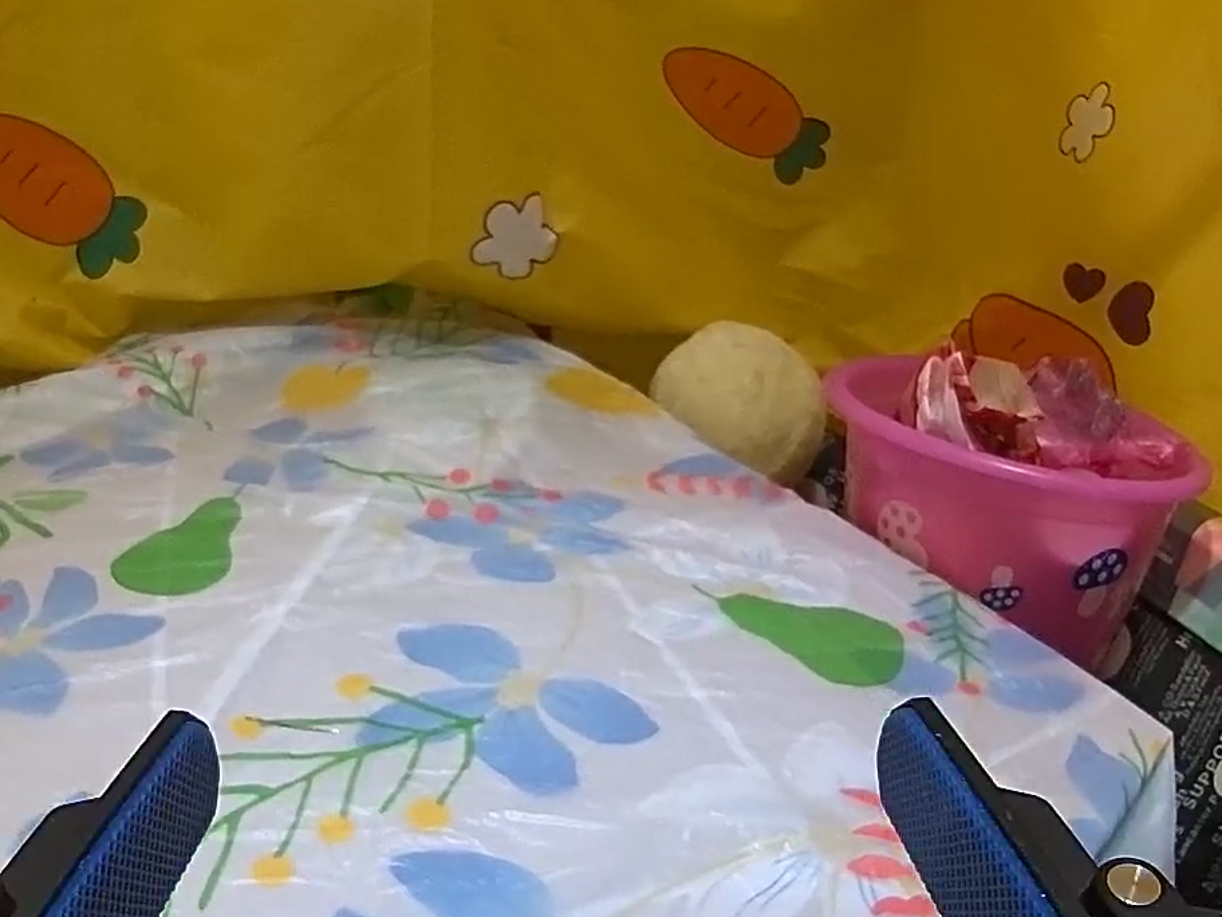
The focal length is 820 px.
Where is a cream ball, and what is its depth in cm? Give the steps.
Position in the image: (741, 394)
Edges: (679, 344), (821, 444)
Size in pixels = √((821 - 679)² + (444 - 344)²) = 174 px
Physical size ≈ 13.4 cm
Distance = focal length × physical size / size in pixels = 820 × 13.4 / 174 = 63.1 cm
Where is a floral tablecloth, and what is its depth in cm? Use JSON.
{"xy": [424, 711], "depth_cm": 28.1}
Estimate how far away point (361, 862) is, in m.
0.216
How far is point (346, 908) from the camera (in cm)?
20.1
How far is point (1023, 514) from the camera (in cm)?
33.9
